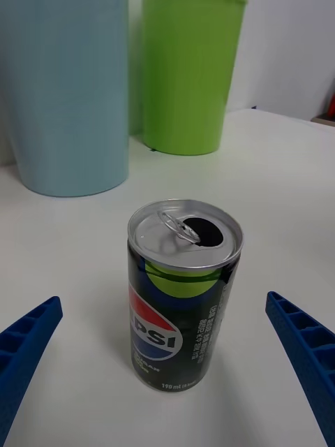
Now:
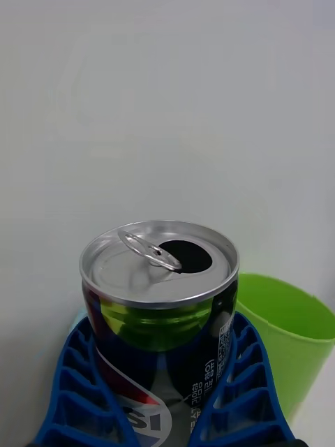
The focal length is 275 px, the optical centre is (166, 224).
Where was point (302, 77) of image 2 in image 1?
out of view
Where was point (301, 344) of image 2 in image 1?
[207, 6]
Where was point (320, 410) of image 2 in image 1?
[256, 137]
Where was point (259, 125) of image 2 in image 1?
out of view
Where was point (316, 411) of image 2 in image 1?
[253, 138]
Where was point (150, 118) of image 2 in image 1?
out of view
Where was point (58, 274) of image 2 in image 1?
out of view
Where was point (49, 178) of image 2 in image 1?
out of view
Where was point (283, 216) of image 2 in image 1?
out of view
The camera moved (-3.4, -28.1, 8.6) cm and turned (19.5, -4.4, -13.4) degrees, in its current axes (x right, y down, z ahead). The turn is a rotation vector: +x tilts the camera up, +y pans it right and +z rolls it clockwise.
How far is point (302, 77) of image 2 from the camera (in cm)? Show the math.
In image 1: out of view, so can't triangulate
Depth by eye: about 37.9 cm
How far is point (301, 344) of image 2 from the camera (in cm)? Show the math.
In image 1: (207, 6)
Lens distortion: small
Corrected for the turn = (207, 6) rotated by (-19.5, 4.4, 13.4) degrees = (252, 141)
Disparity in y = 141 - 344 = -203 px
Pixels from centre = 141 - 224 = -83 px
Depth = (focal length * move down - pixels from centre * move ahead) / disparity = (275 * (-28.1) - (-83) * 8.6) / (-203) = (-7727.5 - (-713.8)) / (-203) = -7013.7 / (-203) = 34.6 cm
